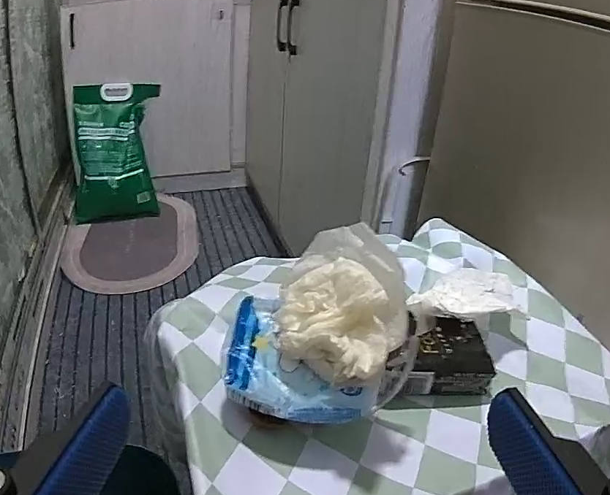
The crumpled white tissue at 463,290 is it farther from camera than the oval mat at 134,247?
Nope
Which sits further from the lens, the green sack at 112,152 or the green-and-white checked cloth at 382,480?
Probably the green sack.
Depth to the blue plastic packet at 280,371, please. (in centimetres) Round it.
That's 21 centimetres.
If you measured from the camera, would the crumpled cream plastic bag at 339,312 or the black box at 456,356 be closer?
Looks like the crumpled cream plastic bag.
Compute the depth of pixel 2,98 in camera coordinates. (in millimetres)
704 millimetres.
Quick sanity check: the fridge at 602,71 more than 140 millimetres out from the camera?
Yep
